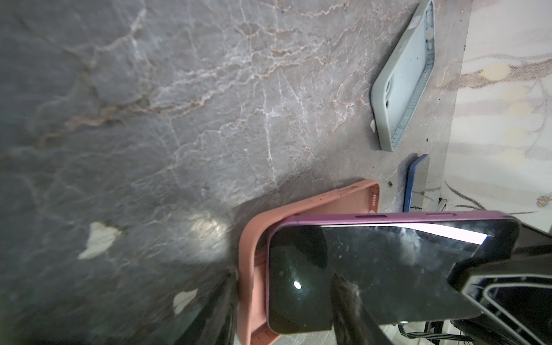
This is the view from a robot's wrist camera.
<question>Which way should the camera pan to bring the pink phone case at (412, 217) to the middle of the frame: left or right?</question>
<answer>Right.</answer>
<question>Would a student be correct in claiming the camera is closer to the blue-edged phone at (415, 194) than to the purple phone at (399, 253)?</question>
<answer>No.</answer>
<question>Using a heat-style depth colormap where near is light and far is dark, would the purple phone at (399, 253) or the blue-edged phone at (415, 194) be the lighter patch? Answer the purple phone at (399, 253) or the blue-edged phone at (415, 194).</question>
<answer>The purple phone.</answer>
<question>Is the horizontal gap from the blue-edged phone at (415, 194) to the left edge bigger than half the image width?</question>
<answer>Yes.</answer>
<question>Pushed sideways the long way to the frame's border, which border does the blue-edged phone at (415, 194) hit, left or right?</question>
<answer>Left.</answer>
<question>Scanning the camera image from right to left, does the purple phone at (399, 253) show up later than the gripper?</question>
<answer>No.</answer>
